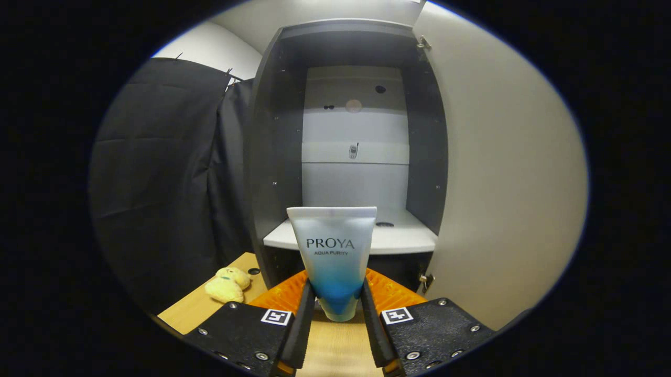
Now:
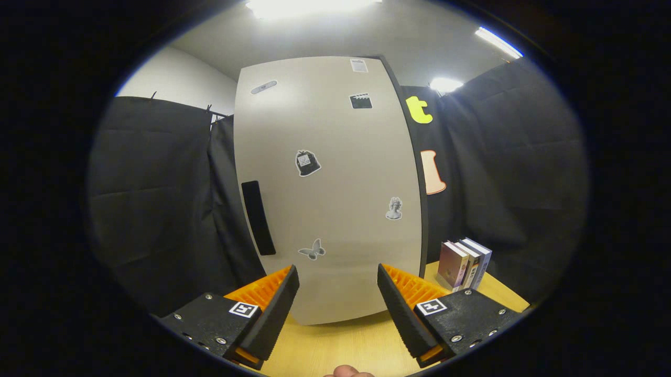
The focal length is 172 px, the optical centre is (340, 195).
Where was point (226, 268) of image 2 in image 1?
[209, 235]
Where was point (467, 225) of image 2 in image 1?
hidden
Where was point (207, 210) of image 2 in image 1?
[202, 168]
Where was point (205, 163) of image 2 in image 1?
[212, 120]
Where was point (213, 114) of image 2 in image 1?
[231, 77]
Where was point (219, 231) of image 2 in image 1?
[210, 192]
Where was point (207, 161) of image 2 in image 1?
[215, 118]
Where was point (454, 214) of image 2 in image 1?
hidden
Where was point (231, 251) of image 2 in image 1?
[218, 217]
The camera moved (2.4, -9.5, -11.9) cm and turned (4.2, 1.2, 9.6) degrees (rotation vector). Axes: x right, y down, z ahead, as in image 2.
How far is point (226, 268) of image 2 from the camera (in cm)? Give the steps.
Same point in image 1: (209, 235)
Lens distortion: too large to triangulate
Depth by eye ≈ 81.1 cm
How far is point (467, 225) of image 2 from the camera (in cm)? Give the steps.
Same point in image 1: hidden, so can't triangulate
Depth by eye ≈ 83.2 cm
